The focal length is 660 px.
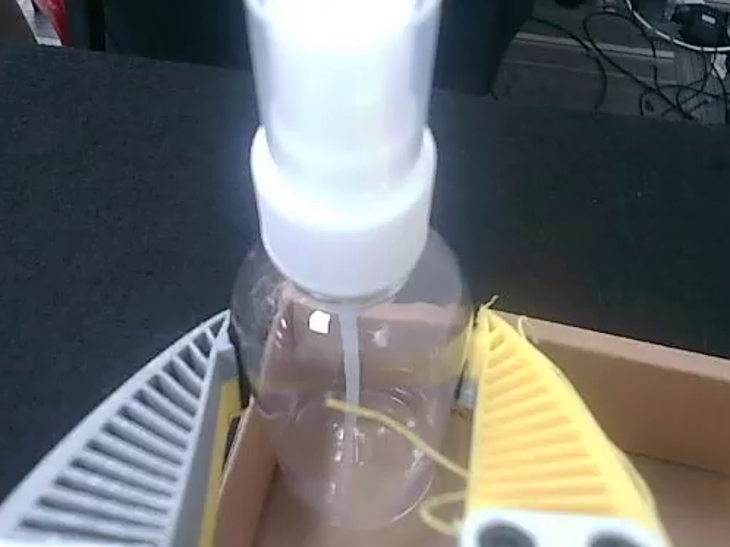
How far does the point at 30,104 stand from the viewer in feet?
0.923

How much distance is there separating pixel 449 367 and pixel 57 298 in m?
0.167

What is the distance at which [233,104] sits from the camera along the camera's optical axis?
0.282m

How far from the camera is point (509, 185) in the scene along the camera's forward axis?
0.262 m

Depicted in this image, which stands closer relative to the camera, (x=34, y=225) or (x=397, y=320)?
(x=397, y=320)

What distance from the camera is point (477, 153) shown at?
270 millimetres

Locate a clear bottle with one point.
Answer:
(345, 406)

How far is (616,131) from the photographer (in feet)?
0.903

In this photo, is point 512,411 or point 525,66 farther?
point 525,66

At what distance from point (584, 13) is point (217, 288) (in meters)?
1.409

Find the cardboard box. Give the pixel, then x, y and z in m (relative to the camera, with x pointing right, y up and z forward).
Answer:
[686,399], at (0.080, -0.031, 0.173)

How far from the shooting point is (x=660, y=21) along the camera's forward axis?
1.420 meters

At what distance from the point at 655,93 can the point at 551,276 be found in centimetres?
121.8

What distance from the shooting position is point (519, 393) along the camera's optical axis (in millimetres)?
111

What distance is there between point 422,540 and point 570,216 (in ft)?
0.430

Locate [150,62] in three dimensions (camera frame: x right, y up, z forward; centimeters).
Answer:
(-9.8, 9.6, 29.7)

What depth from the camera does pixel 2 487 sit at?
19.4 cm

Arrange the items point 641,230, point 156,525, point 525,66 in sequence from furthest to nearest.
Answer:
1. point 525,66
2. point 641,230
3. point 156,525

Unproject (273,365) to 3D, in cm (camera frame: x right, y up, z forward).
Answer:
(-1.5, -1.5, 11.2)
